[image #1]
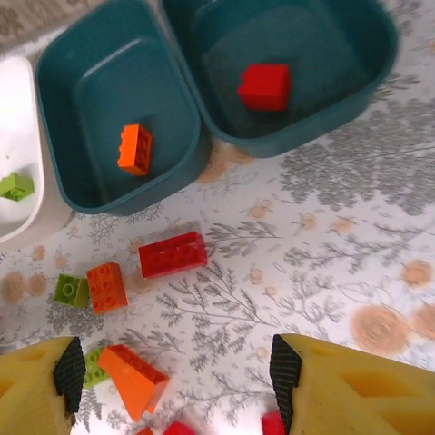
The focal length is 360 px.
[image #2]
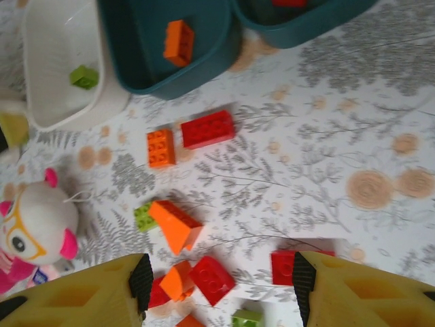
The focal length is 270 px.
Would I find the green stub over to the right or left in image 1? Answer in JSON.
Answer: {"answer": "left"}
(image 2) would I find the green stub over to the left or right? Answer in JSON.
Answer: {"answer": "left"}
